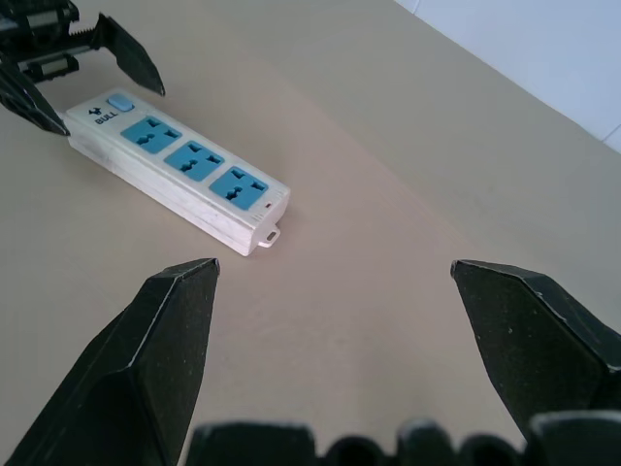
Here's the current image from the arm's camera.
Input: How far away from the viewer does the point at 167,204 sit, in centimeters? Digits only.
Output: 29.8
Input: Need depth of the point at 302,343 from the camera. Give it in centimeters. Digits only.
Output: 26.9
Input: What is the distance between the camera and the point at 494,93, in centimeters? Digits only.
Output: 58.1
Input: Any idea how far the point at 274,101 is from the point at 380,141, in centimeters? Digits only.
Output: 13.0
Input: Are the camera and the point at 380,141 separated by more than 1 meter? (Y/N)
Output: N
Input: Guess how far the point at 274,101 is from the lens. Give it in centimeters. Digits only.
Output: 43.1
